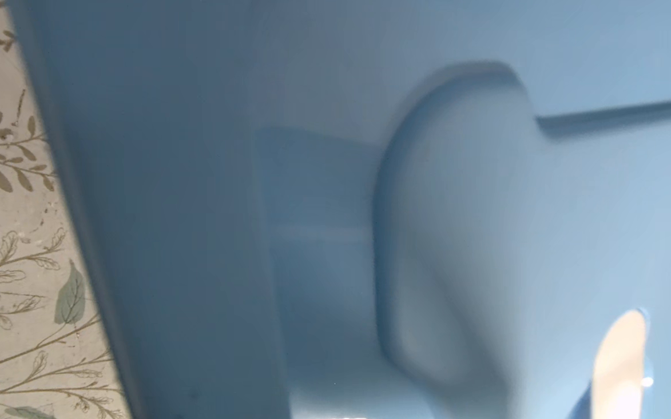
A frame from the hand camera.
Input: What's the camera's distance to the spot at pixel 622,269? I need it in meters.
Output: 0.105 m.
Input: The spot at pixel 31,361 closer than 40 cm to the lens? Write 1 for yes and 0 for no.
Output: 1
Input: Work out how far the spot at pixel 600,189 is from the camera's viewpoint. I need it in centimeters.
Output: Maybe 9.1 cm.
